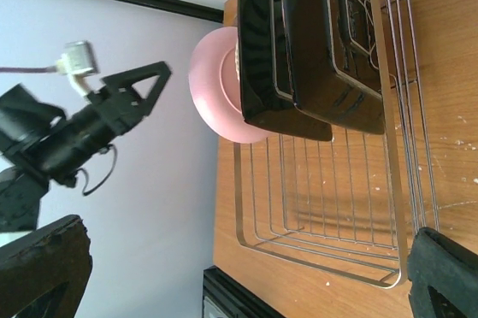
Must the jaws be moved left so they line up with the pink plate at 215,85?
yes
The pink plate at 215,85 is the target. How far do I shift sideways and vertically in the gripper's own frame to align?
left by 5.6 cm / down by 11.3 cm
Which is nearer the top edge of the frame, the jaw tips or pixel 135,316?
the jaw tips
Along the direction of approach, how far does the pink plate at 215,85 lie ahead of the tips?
roughly 39.8 cm
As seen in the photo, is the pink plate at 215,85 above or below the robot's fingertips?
above
